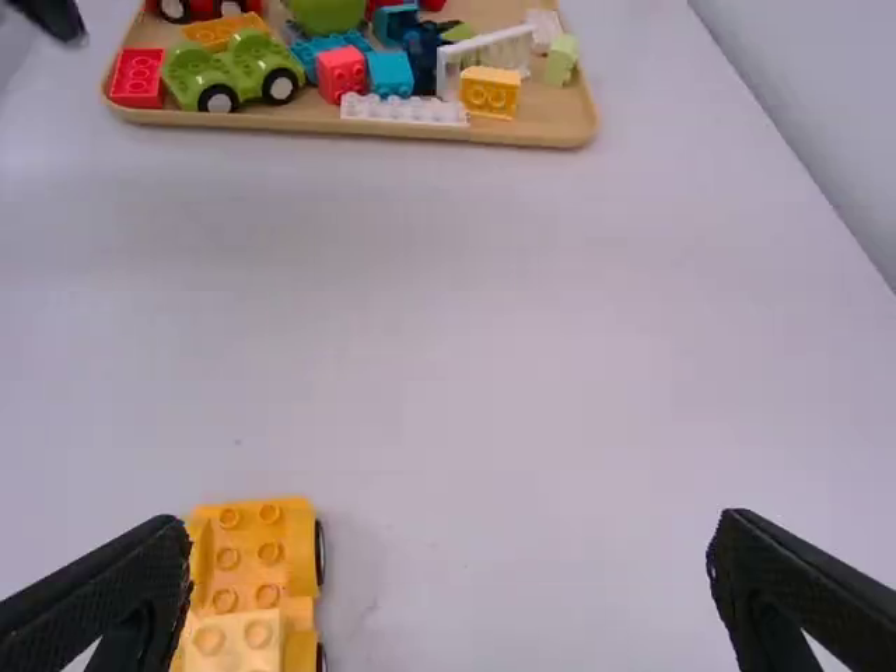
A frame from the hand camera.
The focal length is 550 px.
Operator: If the end effector should aim straight at the shallow tan rectangular tray seen at (555, 118), what in-plane move is needed?
Robot: 8.5cm to the right; 4.2cm up
Operator: how far to the yellow block seen at (490, 90) from the fingertips
Robot: 40.8cm
Operator: Along the gripper's pointing direction, would the shallow tan rectangular tray seen at (555, 118) lie beyond a 20cm advance? (yes/no)
Robot: yes
